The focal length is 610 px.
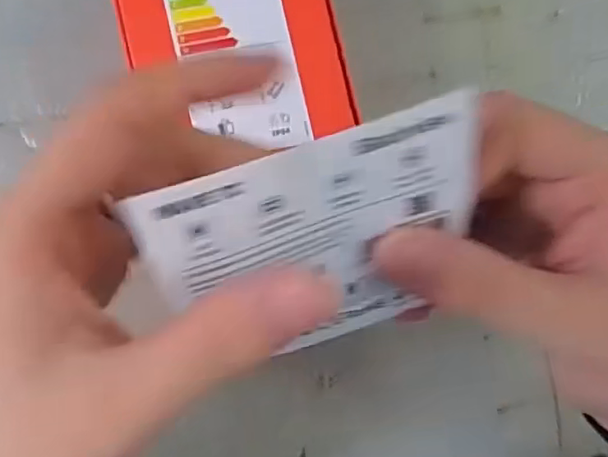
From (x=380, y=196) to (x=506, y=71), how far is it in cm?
22.3

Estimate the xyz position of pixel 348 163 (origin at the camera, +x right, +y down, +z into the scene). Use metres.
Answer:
(0.010, -0.015, 0.141)

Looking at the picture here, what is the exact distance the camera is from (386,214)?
15.7cm

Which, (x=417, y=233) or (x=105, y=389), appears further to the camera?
(x=417, y=233)

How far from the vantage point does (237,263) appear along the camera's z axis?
0.15 metres

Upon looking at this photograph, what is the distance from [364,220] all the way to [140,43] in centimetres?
14.6

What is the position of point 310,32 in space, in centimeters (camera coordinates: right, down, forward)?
(0.3, -8.4, 26.0)

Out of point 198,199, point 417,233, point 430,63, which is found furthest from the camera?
point 430,63

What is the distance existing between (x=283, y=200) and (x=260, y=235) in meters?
0.01

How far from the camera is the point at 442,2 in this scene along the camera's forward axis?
0.33m

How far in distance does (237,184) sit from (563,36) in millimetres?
281

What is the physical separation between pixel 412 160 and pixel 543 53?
0.776 feet

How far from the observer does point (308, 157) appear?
0.14m

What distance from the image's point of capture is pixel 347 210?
0.495 feet

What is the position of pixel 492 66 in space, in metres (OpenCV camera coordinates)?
(0.105, -0.090, 0.338)

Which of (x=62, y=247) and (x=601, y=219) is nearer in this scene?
(x=62, y=247)

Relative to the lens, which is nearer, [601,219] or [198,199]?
[198,199]

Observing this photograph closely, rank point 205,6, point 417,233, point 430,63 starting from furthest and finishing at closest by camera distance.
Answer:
point 430,63, point 205,6, point 417,233

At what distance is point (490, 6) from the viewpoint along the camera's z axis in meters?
0.34

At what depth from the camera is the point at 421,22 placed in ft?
1.09

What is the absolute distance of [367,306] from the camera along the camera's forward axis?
17.7 centimetres

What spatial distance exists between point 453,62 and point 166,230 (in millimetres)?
244

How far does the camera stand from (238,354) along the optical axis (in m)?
0.13
